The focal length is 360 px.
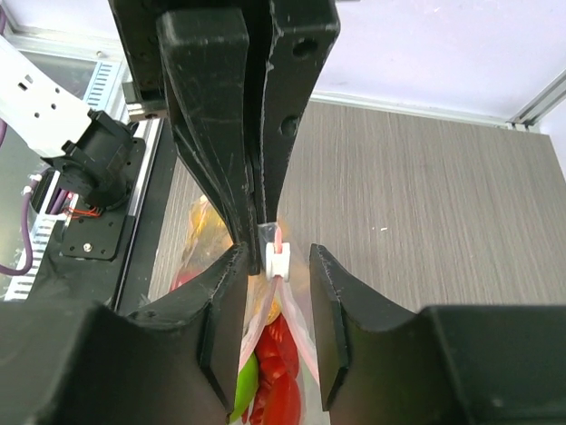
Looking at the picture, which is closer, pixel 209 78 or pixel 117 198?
pixel 209 78

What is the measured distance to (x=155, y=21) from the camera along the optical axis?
95 millimetres

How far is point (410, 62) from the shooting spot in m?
0.638

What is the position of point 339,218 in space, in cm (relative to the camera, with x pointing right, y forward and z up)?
(8.8, 55.2, -0.9)

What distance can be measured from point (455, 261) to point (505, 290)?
0.085 metres

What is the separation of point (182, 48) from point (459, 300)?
1.788 feet

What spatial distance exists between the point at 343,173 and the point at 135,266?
0.347m

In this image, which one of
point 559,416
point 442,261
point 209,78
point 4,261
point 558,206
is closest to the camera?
point 559,416

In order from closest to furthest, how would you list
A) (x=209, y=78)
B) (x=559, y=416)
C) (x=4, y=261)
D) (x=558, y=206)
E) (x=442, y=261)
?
(x=559, y=416) → (x=209, y=78) → (x=4, y=261) → (x=442, y=261) → (x=558, y=206)

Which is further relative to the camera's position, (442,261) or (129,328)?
(442,261)

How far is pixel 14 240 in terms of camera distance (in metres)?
0.469

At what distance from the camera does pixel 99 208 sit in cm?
48.7

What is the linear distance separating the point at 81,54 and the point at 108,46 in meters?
0.048

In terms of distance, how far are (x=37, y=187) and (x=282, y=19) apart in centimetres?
53.5

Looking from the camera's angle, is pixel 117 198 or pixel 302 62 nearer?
pixel 302 62

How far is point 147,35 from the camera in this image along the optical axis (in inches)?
4.01

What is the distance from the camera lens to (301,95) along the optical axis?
0.124 meters

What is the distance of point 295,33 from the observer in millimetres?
98

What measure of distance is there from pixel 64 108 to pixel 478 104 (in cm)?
73.0

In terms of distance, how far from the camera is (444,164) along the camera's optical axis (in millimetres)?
627

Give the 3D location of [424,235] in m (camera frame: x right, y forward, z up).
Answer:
(0.225, 0.559, -0.037)

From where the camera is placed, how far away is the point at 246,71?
0.385 feet

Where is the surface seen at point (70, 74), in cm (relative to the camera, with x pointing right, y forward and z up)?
(-35.9, 59.3, 23.3)
